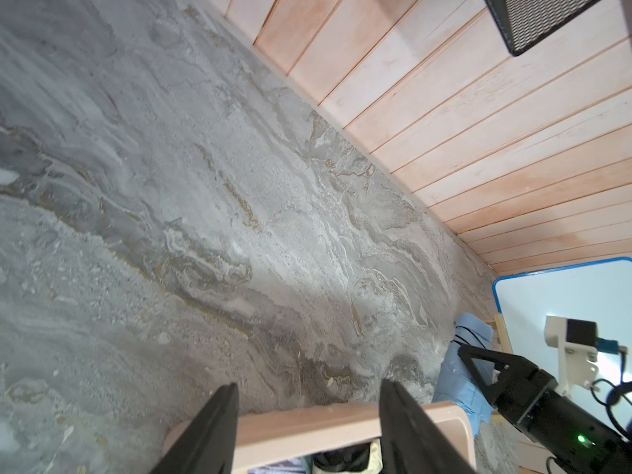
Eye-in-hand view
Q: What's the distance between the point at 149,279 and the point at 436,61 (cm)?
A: approx 45.3 cm
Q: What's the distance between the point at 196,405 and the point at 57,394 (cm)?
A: approx 10.7 cm
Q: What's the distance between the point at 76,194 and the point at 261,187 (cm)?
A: approx 18.5 cm
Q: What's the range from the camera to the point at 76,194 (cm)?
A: It's 23.2 cm away.
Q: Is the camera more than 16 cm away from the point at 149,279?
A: yep
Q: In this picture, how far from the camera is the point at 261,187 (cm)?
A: Approximately 35.0 cm.
